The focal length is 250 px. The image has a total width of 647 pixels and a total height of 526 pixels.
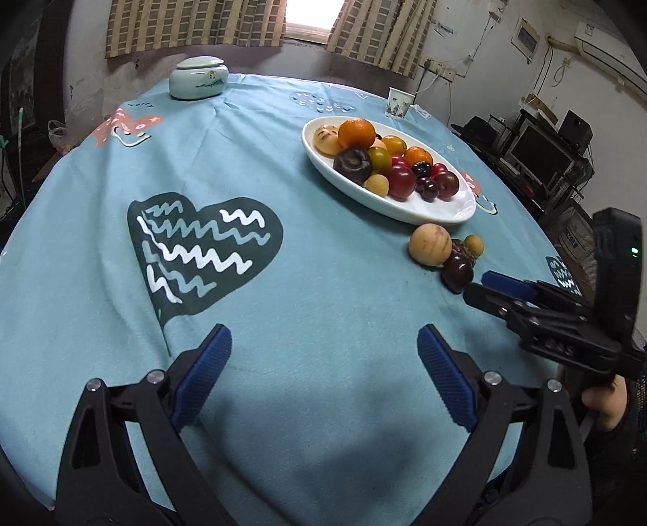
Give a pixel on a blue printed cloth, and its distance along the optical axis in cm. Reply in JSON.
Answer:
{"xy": [283, 283], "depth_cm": 17.7}

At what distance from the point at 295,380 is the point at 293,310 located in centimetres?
4.9

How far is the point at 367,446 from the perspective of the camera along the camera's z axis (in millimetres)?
113

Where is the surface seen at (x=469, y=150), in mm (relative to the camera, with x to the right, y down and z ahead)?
(394, -286, 544)

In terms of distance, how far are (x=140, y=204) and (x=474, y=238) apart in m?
0.358

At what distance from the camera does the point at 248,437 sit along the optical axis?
0.340ft

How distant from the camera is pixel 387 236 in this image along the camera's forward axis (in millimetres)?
244

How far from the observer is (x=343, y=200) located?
10.29 inches

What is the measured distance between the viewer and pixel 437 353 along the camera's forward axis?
3.57 inches

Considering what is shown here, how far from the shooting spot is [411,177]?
26.7 cm

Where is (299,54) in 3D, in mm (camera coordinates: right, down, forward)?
(-115, -953, 884)

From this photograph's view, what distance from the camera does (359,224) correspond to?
243mm

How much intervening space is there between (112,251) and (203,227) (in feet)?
0.280

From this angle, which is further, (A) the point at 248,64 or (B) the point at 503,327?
(A) the point at 248,64

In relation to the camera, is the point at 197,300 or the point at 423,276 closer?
the point at 197,300

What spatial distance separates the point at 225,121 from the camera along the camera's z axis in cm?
33.4

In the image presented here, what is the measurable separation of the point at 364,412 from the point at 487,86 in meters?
1.788

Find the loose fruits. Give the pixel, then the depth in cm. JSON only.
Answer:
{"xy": [430, 245], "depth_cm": 21.0}

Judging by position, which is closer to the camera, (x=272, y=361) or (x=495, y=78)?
(x=272, y=361)
